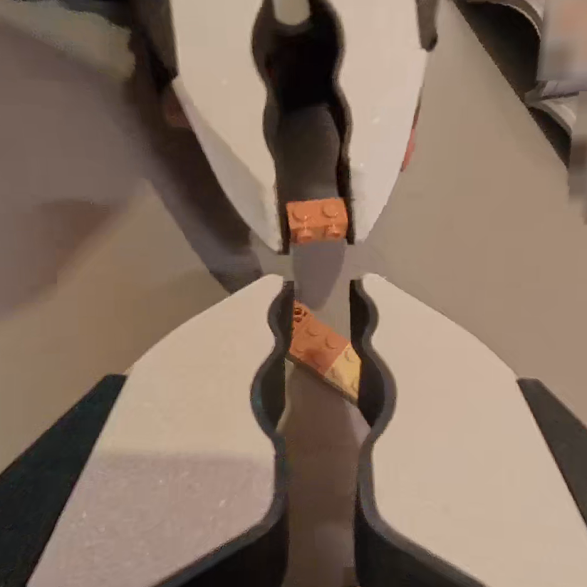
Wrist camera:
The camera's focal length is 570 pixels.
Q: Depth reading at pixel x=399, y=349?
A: 10.0 cm
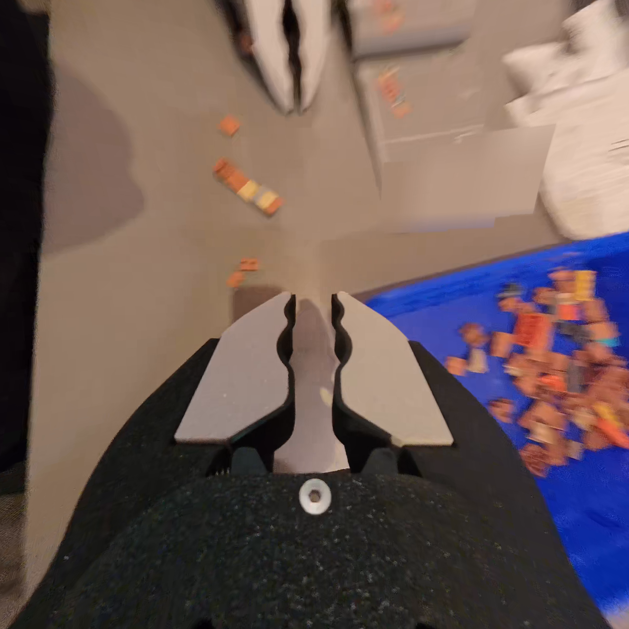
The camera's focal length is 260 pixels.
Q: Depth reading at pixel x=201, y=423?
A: 6.6 cm
